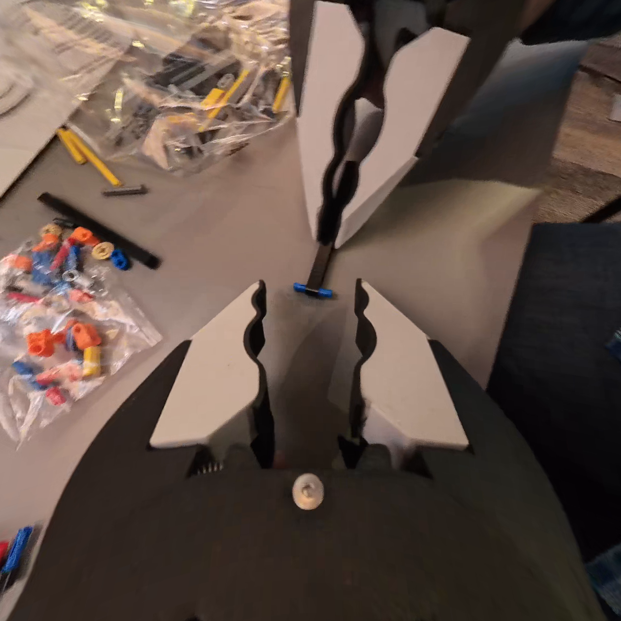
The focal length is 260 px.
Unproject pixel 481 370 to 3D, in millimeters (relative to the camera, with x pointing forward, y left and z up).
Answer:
(145, -95, -34)

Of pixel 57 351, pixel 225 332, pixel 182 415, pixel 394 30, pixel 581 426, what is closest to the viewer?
pixel 182 415

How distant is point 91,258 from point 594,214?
2.822 ft

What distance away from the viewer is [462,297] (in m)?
0.158

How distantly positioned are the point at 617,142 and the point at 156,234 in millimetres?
1691

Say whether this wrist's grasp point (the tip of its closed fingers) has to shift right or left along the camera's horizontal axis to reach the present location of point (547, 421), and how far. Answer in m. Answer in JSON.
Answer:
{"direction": "right", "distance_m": 0.179}

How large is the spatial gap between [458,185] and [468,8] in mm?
99

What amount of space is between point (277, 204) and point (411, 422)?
0.531ft

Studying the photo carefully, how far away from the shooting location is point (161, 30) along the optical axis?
219mm

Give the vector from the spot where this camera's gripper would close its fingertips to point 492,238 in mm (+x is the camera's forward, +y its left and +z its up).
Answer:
(16, -117, 31)

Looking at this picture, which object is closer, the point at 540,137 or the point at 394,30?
the point at 394,30

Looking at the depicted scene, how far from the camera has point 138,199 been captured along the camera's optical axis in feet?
0.612

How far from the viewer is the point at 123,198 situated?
0.187 m

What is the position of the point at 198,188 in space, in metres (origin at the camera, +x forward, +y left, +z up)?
(0.188, 0.081, 0.088)

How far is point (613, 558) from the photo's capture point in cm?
15.0

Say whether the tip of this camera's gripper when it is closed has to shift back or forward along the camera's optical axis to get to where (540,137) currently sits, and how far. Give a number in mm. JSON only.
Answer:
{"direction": "forward", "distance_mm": 37}

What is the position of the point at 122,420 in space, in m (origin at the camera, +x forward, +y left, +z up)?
(0.066, 0.048, -0.028)

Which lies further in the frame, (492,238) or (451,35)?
(492,238)

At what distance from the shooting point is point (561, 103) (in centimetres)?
19.6

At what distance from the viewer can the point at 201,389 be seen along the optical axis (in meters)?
0.074

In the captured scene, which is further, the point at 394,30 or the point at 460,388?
the point at 394,30

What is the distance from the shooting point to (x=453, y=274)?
162mm

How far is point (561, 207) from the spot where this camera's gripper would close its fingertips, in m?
1.285

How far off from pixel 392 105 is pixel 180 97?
180mm

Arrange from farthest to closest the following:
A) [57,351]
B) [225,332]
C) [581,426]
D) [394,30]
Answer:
1. [581,426]
2. [57,351]
3. [394,30]
4. [225,332]

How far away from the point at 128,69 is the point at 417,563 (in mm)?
341

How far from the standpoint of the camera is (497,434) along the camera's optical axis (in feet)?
0.206
